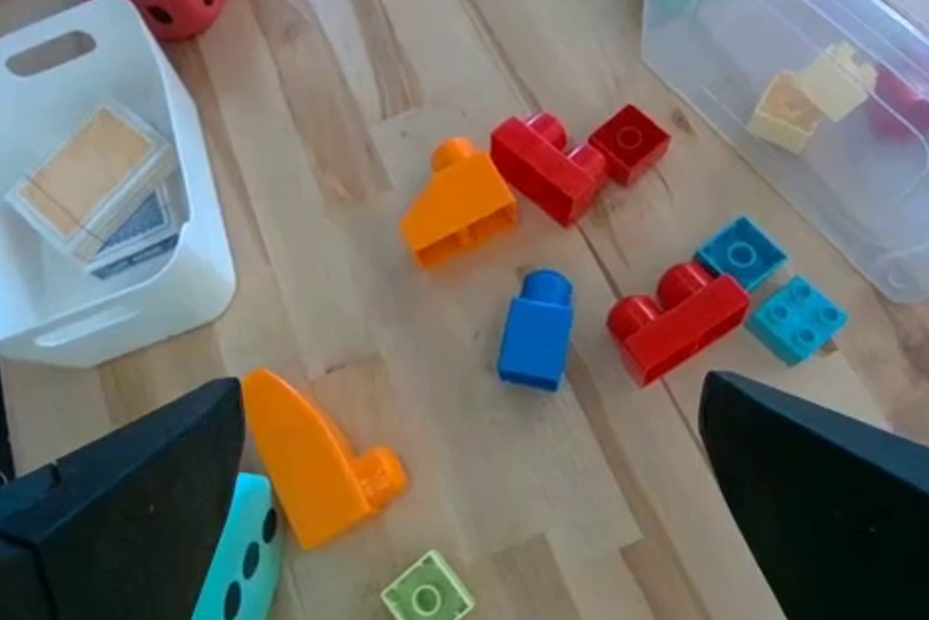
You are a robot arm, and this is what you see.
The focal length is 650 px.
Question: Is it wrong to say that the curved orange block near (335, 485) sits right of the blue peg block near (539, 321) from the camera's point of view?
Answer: Yes.

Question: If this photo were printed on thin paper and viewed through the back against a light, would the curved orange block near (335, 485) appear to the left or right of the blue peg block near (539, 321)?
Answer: Right.

